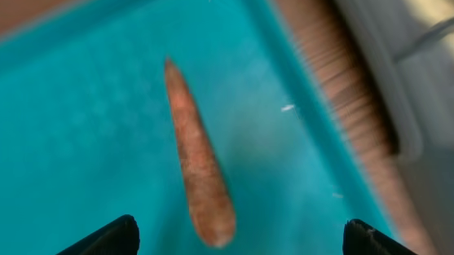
Input: lateral delta fingertips to the teal tray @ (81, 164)
In cm, please. Roughly is fine.
Output: Left: 12 centimeters
Input: Please tell me the depth of the teal tray as seen from the camera. In cm, please. Roughly is fine.
Output: 19 centimeters
